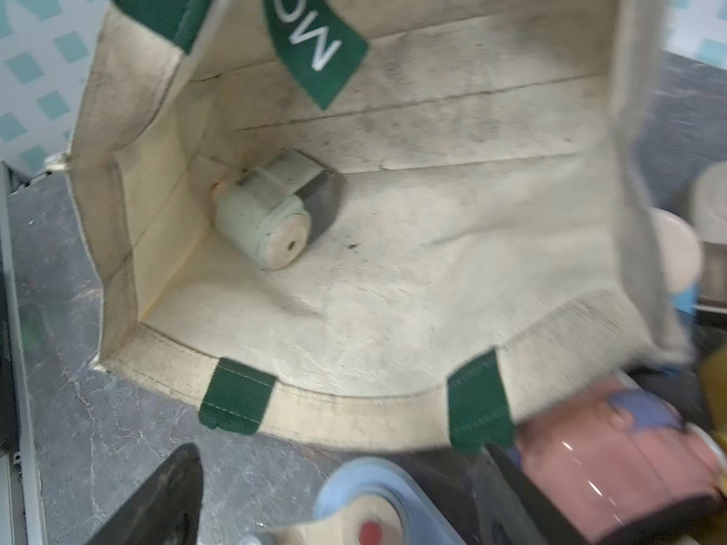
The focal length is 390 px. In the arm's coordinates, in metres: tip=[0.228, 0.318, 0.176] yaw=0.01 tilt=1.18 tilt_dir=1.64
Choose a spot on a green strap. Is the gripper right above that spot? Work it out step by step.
Green strap: pixel (481, 422)
Going straight down, the gripper lands at: (370, 529)
Gap right in the image ≈ 0.051 m
Gap up in the image ≈ 0.039 m
Image right, in the arm's axes = (cos(yaw), sin(yaw)) = (cos(0.01), sin(0.01)) = (1.000, 0.010)
Image up, in the arm's axes = (-sin(yaw), cos(yaw)) = (-0.010, 1.000)
Move = gap right × image right + gap up × image up = 0.051 × (1.000, 0.010) + 0.039 × (-0.010, 1.000) = (0.051, 0.040) m
Goal = tip + move = (0.228, 0.318) + (0.051, 0.040) = (0.279, 0.358) m
Length of the move = √(0.051² + 0.040²) = 0.065 m
Lined up (within 0.02 m)? 0.065 ≥ 0.02, so no
